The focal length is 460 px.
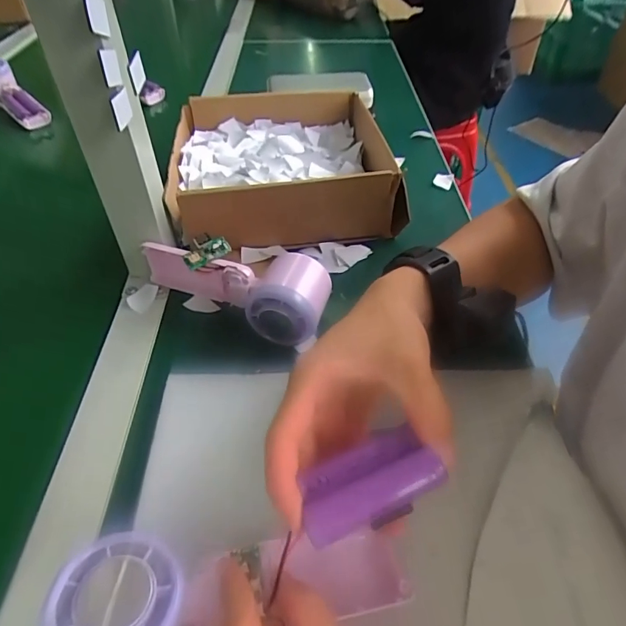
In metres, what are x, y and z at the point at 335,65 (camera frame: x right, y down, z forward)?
(0.045, -0.502, 0.942)

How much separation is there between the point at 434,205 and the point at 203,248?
0.967 ft

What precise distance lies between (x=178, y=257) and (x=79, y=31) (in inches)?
6.56

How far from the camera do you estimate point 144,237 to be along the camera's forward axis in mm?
406

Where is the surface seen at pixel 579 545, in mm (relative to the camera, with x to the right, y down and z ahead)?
(146, 127, 254)

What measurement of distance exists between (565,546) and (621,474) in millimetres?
51

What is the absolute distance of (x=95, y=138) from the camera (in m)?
0.33

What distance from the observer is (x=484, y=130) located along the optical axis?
1523 mm

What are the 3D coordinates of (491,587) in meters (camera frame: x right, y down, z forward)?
(0.094, 0.144, 0.243)

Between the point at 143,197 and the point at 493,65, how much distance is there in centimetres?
123.4

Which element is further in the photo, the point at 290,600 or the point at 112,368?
the point at 112,368

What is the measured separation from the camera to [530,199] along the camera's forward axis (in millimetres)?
369

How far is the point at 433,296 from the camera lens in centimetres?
30.8

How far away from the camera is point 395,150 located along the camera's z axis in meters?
0.61

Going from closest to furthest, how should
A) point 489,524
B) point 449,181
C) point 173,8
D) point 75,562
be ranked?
point 75,562 < point 489,524 < point 449,181 < point 173,8

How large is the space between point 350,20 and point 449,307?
1.02m

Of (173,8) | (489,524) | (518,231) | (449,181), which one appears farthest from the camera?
(173,8)

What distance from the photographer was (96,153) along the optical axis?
0.34 metres

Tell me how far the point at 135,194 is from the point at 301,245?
158 mm

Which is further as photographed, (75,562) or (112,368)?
(112,368)

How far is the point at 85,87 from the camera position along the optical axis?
0.991ft

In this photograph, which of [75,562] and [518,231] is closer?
[75,562]

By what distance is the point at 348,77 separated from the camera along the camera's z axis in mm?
650
